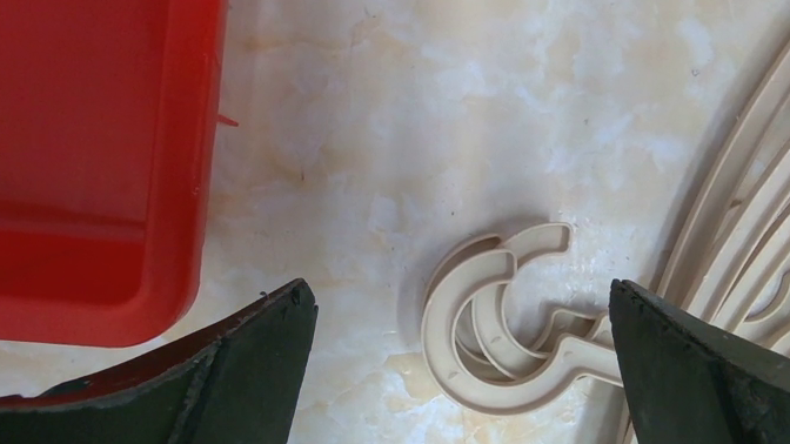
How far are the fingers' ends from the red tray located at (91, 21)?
193 millimetres
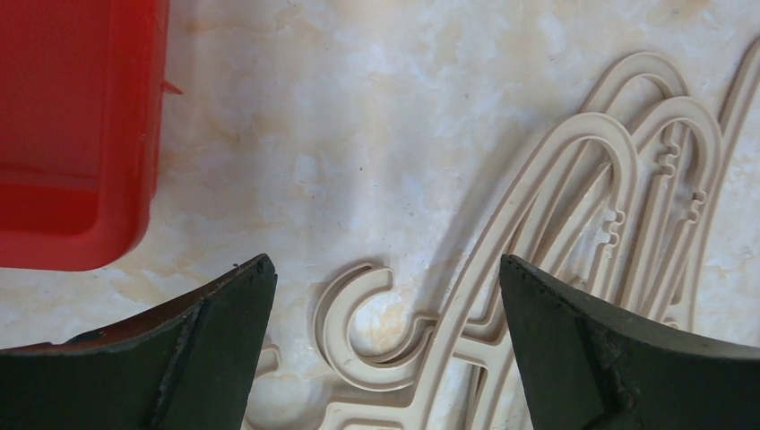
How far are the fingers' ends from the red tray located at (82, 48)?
186 millimetres
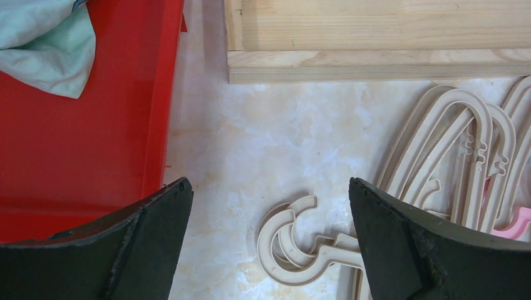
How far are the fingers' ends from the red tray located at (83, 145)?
228 millimetres
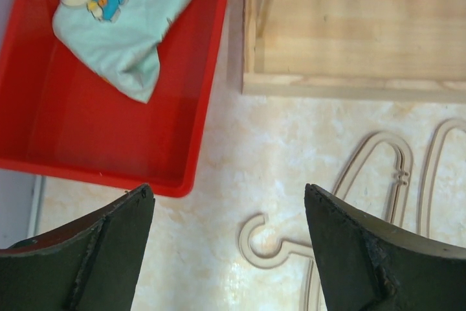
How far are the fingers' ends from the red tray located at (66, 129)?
395 millimetres
